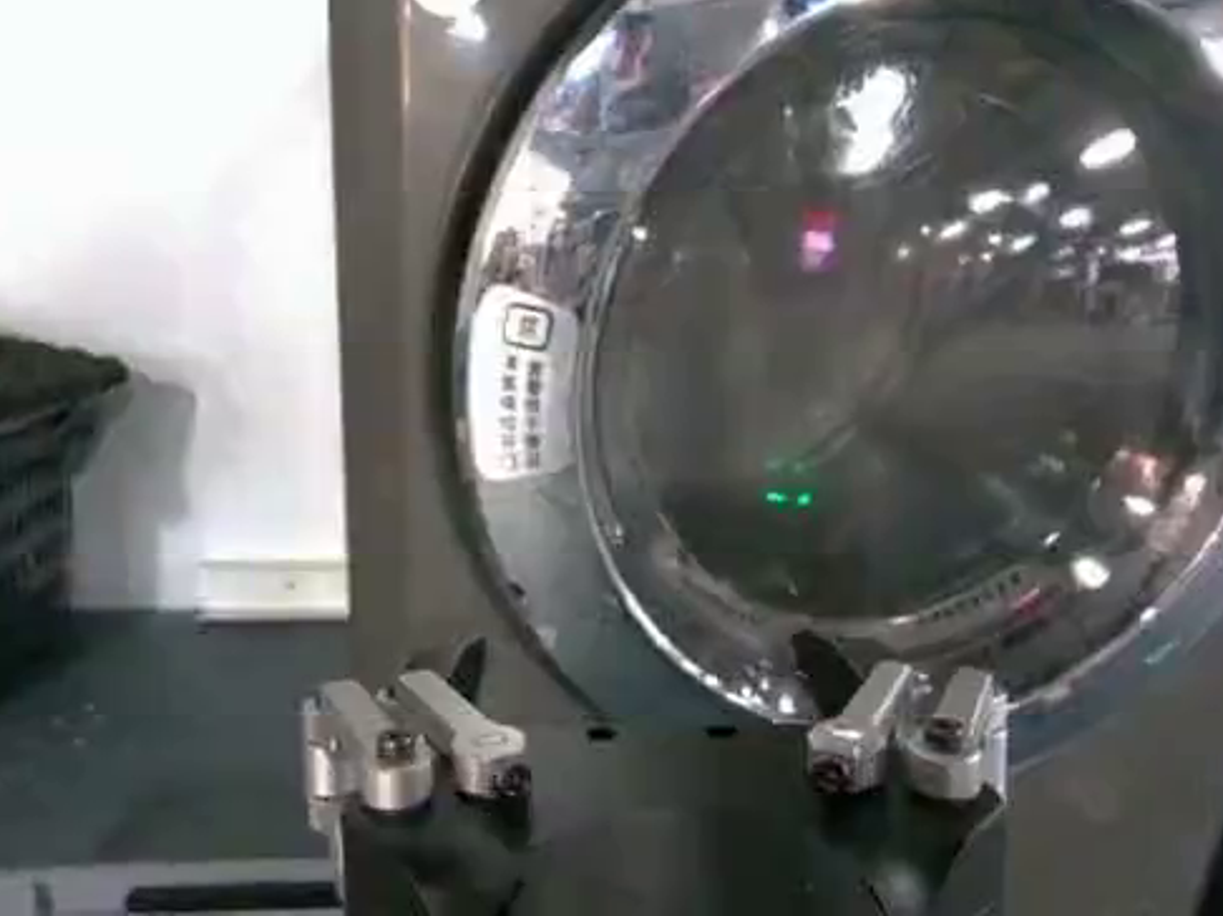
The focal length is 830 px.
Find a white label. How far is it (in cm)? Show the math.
Location: (517, 381)
Opposite edges: (515, 478), (524, 292)
Size in the image = √((524 - 515)² + (478 - 292)²) = 186 px
Real size ≈ 9.4 cm
Distance = focal length × real size / size in the image = 830 × 9.4 / 186 = 41.9 cm
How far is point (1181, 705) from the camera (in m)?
0.59
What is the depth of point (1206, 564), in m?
0.52
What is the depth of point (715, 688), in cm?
47.4
